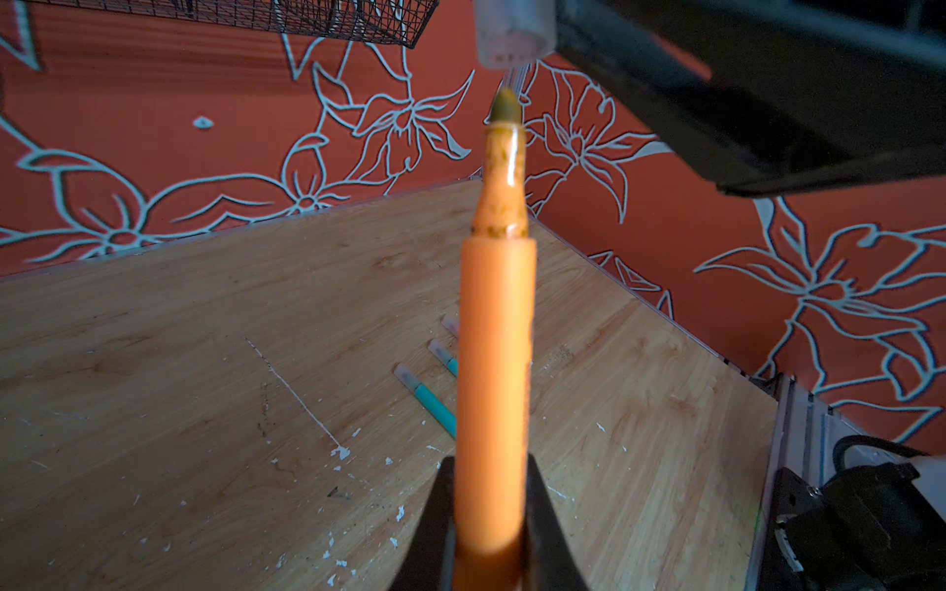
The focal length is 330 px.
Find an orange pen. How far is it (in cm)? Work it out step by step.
Location: (497, 261)
Opposite edges: (459, 338), (531, 340)
Apparent size = √((531 − 459)² + (340 − 338)²) = 72 px
Real size ≈ 1.4 cm
Distance = focal length × real size / apparent size = 330 × 1.4 / 72 = 6.4 cm
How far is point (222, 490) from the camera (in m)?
0.28
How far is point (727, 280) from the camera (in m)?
0.60
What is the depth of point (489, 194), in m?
0.06
